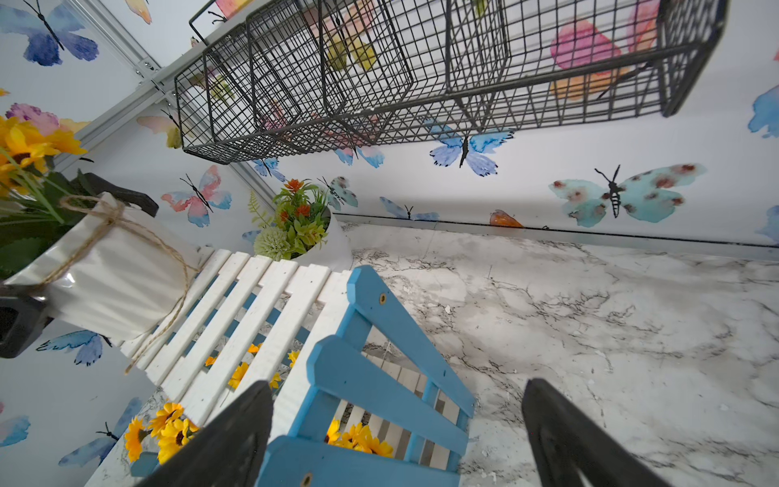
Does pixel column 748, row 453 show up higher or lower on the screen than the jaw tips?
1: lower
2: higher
1
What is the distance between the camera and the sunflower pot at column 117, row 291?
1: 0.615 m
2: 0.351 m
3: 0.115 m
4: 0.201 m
4
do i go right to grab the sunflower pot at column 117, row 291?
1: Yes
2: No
2
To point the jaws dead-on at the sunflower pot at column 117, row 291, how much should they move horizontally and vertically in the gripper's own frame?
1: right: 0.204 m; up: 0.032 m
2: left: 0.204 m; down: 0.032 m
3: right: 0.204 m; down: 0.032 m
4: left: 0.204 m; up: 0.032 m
2
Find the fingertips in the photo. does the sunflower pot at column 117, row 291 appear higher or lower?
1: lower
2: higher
2
